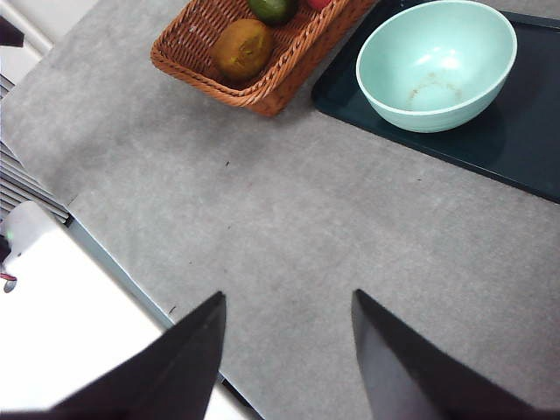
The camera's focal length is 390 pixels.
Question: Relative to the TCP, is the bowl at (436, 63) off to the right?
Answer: Yes.

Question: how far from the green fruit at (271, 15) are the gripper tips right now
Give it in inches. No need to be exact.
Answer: Looks like 16 inches.

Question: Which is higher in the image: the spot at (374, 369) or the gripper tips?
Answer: The gripper tips are higher in the image.

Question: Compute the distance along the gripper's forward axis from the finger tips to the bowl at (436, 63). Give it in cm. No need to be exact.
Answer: It's 28 centimeters.

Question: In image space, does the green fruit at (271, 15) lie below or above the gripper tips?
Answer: The green fruit at (271, 15) appears above the gripper tips in the photo.

